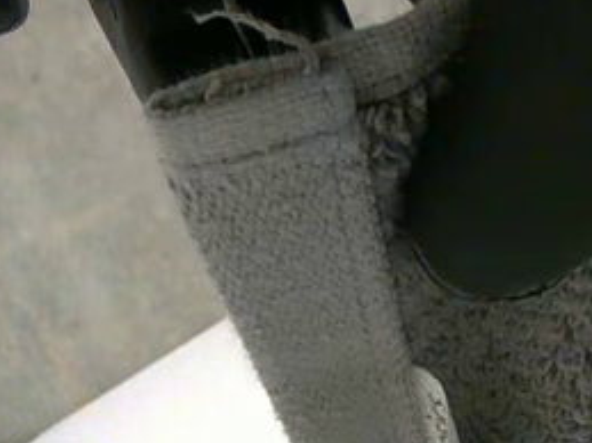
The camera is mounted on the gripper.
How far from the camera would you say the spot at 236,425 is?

521mm.

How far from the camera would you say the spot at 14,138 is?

651mm.

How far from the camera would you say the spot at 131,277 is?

685mm.

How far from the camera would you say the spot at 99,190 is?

667mm.

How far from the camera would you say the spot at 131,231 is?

676mm.

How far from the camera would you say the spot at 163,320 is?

695mm.

